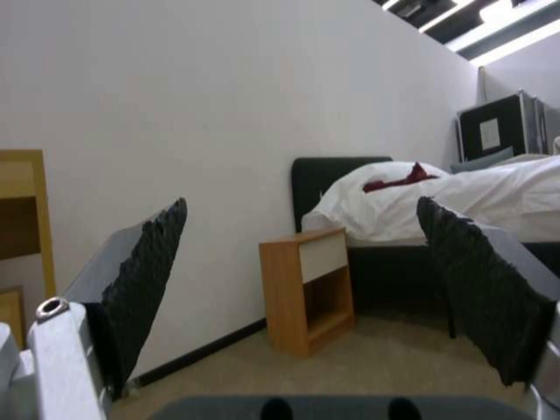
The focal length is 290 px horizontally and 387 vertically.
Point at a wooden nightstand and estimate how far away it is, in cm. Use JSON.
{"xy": [304, 266], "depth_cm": 133.3}
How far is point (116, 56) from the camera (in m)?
1.360
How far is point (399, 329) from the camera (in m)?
1.457
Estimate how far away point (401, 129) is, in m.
3.026
